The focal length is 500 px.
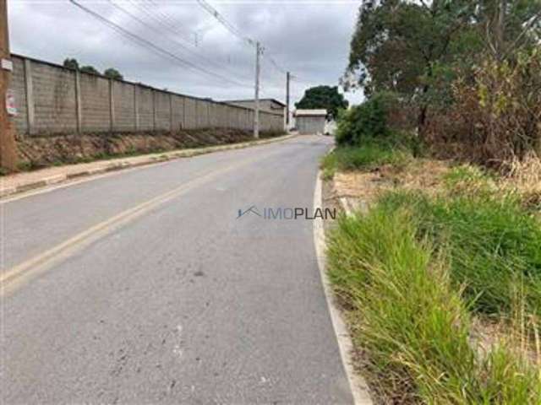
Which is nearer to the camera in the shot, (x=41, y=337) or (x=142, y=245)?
(x=41, y=337)

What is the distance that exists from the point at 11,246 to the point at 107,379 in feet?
13.0

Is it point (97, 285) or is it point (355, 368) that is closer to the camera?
point (355, 368)

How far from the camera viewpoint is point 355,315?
4406mm

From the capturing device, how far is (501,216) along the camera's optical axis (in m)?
5.51

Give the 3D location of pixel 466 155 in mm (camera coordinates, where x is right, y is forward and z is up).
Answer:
(4704, 11914, 1128)

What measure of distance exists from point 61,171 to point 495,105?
12.0 metres

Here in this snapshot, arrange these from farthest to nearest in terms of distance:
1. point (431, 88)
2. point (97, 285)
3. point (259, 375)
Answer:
1. point (431, 88)
2. point (97, 285)
3. point (259, 375)

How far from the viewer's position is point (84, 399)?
311 centimetres

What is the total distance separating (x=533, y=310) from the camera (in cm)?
383

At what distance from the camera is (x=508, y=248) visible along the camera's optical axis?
4.89 metres

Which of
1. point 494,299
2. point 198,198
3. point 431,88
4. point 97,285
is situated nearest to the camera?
point 494,299

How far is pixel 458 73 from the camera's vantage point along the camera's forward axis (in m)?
14.5

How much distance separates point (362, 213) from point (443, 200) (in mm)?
1410

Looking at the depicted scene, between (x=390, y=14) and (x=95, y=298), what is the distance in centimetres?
2542

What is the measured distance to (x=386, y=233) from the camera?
17.5ft

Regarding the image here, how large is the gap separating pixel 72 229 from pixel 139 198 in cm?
306

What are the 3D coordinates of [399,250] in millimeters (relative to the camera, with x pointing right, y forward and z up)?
(1221, 4695, -452)

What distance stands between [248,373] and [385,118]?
57.1 feet

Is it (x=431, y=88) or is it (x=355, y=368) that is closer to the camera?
(x=355, y=368)

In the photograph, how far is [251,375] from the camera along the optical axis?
3441mm

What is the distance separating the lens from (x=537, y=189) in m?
7.05

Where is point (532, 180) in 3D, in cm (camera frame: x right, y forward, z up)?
(394, 746, 34)
